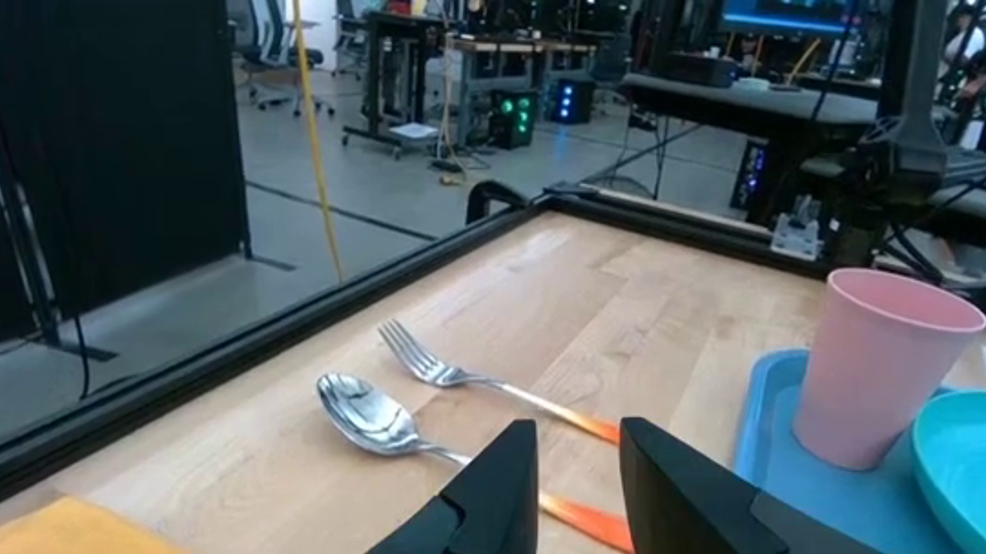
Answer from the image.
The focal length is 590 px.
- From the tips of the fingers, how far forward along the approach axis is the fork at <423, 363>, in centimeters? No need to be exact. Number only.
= 28
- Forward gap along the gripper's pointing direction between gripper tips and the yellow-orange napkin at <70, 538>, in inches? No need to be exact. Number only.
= 4
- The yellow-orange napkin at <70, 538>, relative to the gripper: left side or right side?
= left
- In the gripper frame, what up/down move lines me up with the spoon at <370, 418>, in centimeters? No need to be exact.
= down: 10
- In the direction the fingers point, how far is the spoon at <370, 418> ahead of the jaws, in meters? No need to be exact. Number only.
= 0.20
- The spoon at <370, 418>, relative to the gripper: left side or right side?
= left
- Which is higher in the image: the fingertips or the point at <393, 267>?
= the point at <393, 267>
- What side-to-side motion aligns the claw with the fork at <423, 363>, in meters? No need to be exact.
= left: 0.08
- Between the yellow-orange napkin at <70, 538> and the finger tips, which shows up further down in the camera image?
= the yellow-orange napkin at <70, 538>
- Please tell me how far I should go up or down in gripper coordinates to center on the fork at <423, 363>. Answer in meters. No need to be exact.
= down: 0.10
